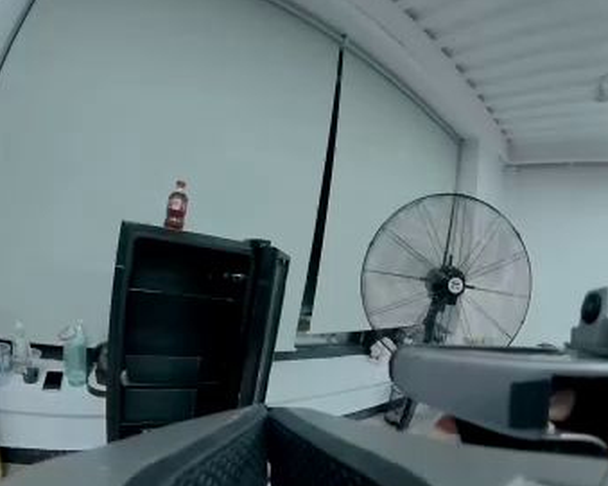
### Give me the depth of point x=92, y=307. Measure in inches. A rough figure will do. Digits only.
35

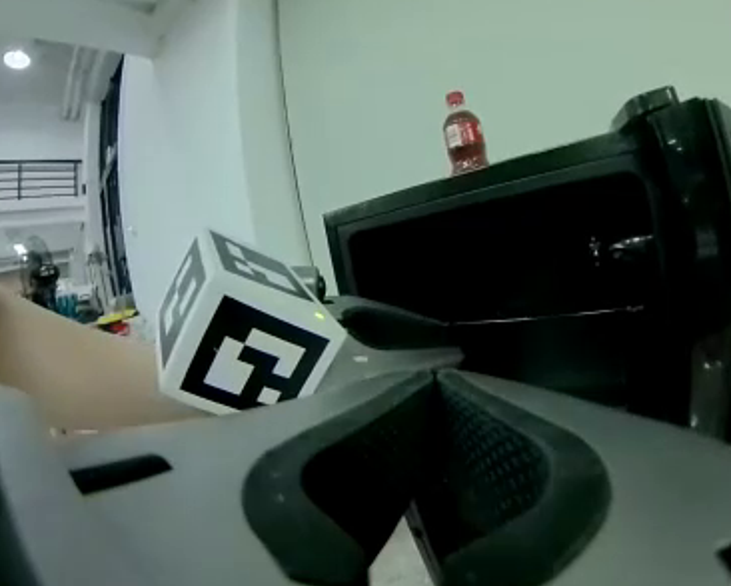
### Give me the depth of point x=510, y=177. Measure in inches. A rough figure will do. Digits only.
9

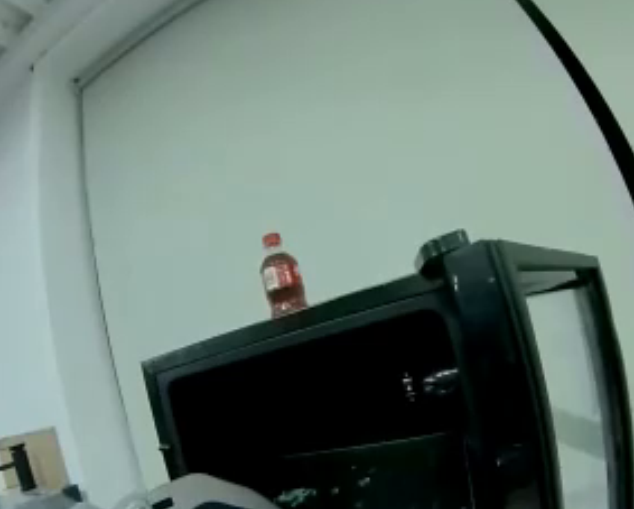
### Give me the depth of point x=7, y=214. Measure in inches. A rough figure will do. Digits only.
47

